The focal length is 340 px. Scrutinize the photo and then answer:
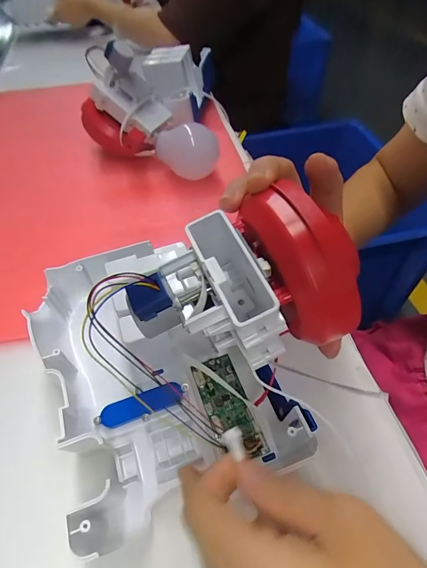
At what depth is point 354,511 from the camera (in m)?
0.124

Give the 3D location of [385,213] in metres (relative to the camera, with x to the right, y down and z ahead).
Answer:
(0.184, -0.076, 0.369)

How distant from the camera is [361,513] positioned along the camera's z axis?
12.3 cm

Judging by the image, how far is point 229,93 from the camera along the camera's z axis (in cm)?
97.5

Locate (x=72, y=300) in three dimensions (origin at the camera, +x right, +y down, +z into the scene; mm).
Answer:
(-112, 13, 273)

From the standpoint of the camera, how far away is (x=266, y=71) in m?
1.033

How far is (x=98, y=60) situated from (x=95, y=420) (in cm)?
39.4

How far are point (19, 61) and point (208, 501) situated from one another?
922 mm

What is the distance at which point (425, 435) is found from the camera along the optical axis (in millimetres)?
319

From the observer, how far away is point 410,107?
265 millimetres

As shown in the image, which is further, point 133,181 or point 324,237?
point 133,181

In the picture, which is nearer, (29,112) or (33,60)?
(29,112)

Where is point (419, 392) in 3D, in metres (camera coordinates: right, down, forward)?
(0.202, 0.107, 0.338)

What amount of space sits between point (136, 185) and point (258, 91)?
858mm

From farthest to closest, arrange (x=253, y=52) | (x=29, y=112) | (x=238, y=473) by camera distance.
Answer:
(x=253, y=52) → (x=29, y=112) → (x=238, y=473)

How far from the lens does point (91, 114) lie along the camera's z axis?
41.2cm

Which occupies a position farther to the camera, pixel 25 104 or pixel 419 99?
pixel 25 104

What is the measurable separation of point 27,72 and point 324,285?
0.920 meters

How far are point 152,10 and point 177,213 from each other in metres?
1.010

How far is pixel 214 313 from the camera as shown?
5.87 inches

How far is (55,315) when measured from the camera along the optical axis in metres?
0.262

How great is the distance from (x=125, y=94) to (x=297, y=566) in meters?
0.452

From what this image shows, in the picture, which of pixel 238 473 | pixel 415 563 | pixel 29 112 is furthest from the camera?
pixel 29 112
